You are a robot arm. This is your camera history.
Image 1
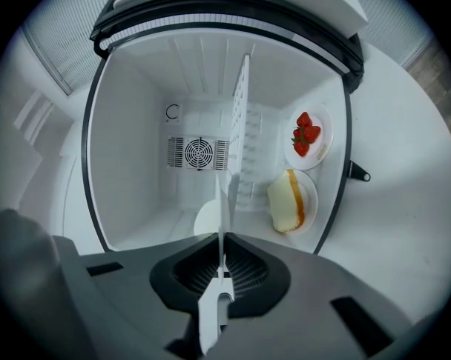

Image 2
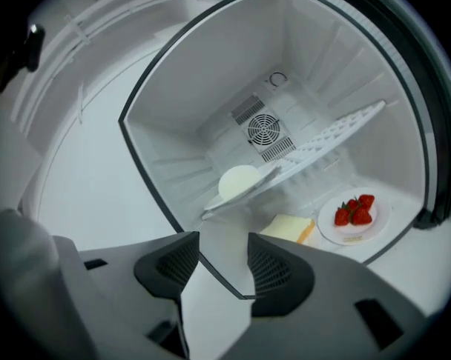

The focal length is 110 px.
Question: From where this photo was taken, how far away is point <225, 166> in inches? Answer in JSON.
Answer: {"result_in": 13}

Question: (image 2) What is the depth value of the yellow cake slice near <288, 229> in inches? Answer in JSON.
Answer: {"result_in": 8}

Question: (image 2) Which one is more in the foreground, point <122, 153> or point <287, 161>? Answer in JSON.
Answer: {"result": "point <287, 161>"}

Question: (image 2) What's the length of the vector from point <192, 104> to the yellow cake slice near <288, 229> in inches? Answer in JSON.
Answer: {"result_in": 14}

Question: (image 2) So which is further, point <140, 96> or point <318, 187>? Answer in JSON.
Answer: {"result": "point <318, 187>"}

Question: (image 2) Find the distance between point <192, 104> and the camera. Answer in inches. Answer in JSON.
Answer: {"result_in": 9}

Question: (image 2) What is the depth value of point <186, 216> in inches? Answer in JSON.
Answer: {"result_in": 7}

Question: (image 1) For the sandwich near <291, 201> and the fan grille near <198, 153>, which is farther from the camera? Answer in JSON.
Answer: {"result": "fan grille"}

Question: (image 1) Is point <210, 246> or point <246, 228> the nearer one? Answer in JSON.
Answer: {"result": "point <210, 246>"}

